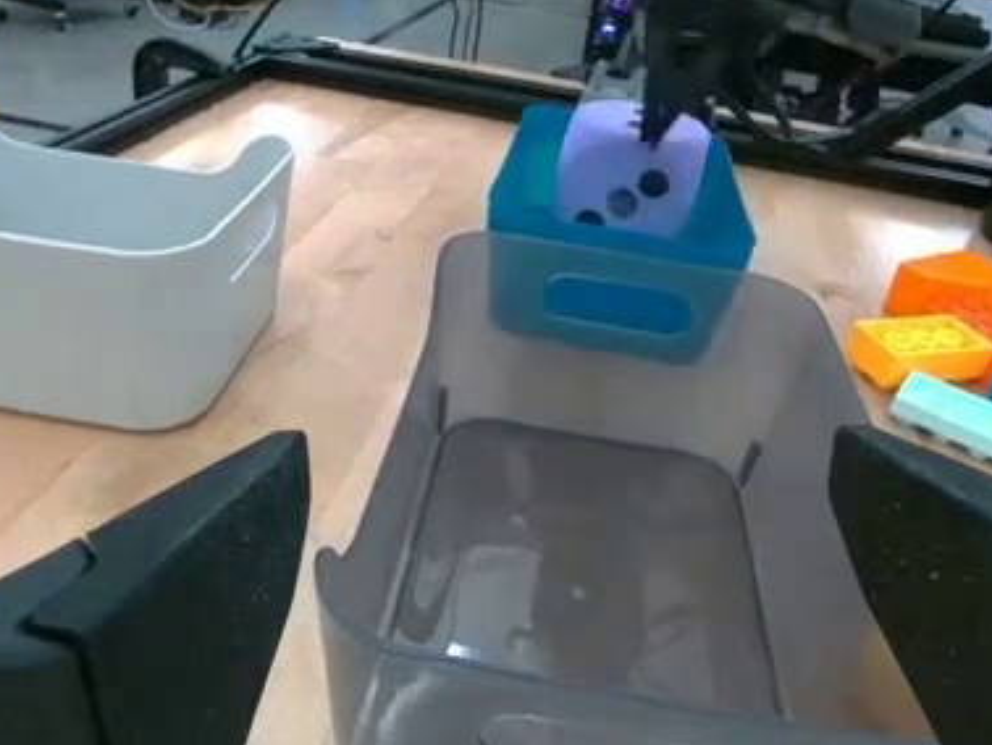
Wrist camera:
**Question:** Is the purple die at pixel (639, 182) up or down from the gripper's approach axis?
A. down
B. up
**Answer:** A

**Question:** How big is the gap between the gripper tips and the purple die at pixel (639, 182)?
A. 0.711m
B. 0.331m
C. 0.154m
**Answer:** B

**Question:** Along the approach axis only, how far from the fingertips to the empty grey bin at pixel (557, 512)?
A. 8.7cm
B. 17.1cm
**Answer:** B

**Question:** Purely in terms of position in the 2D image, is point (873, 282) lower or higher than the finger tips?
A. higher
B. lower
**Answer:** A

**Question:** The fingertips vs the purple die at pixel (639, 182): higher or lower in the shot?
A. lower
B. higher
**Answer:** A

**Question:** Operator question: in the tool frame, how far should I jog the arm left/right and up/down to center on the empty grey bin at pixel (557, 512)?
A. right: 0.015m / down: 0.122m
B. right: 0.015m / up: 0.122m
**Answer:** A

